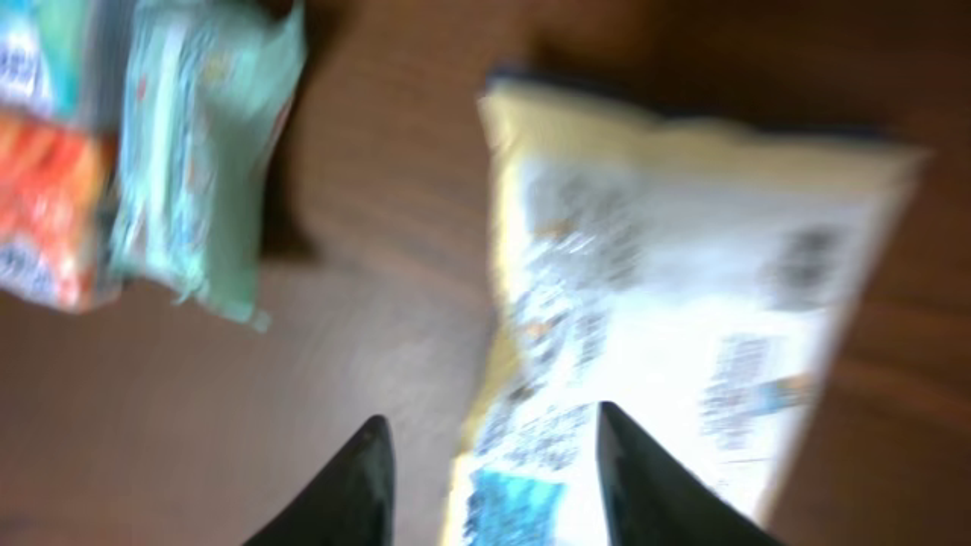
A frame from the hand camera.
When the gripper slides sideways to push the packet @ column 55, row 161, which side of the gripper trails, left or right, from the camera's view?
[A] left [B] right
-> B
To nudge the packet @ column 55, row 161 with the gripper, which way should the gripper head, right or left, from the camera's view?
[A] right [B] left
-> B
